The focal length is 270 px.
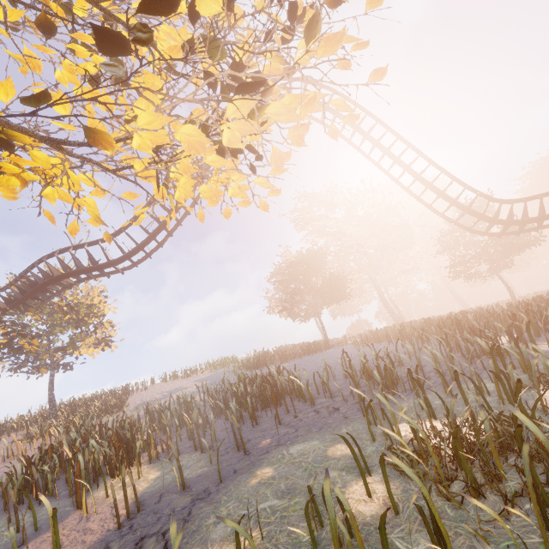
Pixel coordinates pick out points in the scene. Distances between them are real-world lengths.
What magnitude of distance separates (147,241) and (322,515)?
14844mm

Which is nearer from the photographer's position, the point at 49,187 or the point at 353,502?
the point at 353,502

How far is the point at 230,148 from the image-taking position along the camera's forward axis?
4.70 meters

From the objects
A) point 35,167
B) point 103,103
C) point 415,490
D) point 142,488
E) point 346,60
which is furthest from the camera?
point 142,488

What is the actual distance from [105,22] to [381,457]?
25.5ft

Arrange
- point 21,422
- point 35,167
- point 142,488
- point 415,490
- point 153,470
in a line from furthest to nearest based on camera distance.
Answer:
point 21,422 → point 153,470 → point 142,488 → point 35,167 → point 415,490

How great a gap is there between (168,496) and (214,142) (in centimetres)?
695

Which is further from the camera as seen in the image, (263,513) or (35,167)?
(35,167)

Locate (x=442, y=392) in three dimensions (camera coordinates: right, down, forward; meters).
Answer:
(4.18, 2.94, 6.84)

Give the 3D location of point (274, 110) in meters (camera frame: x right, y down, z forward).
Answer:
(0.01, -2.59, 4.33)

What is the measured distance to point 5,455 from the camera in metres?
14.2

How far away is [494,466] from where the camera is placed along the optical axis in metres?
3.52

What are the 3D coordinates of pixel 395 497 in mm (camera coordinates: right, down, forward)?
(1650, 3038, 3732)

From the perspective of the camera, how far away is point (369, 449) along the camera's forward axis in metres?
5.18

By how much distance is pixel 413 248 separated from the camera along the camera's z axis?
49.2m

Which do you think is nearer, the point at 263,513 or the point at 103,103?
the point at 103,103

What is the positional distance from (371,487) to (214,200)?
18.2 feet

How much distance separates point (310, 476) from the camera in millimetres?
4828

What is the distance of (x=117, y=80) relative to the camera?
5.68 meters

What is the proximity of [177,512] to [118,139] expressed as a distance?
6.25 meters

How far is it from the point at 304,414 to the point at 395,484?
14.3 ft

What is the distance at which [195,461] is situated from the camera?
23.2 feet

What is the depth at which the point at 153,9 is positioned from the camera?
2.15 metres
